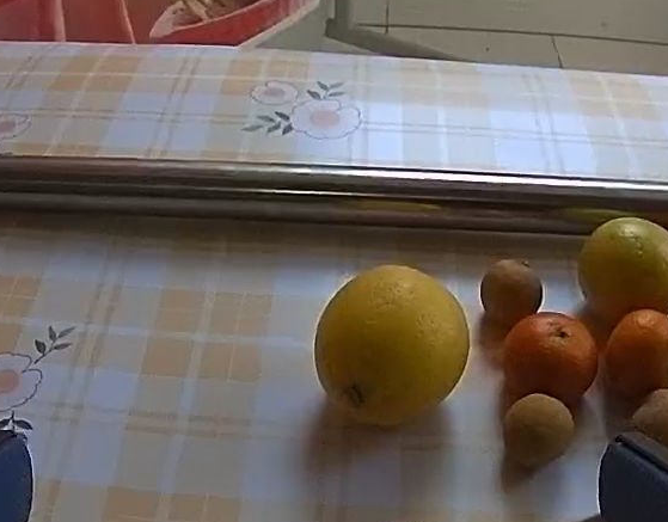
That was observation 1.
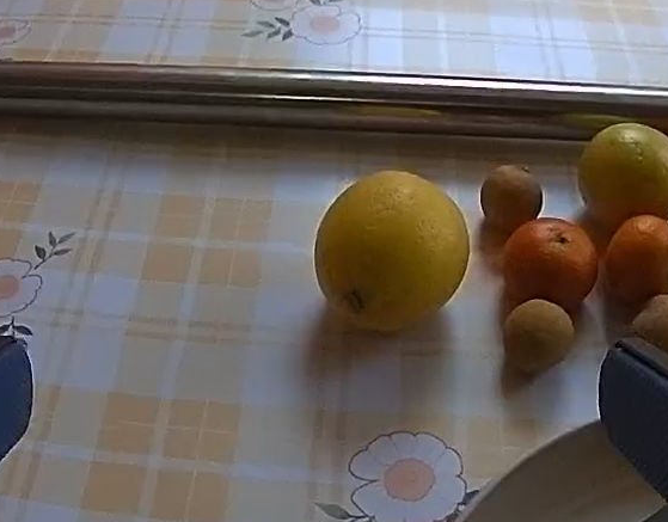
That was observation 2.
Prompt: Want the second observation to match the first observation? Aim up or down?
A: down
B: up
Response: B

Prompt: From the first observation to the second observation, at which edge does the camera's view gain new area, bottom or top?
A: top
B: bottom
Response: B

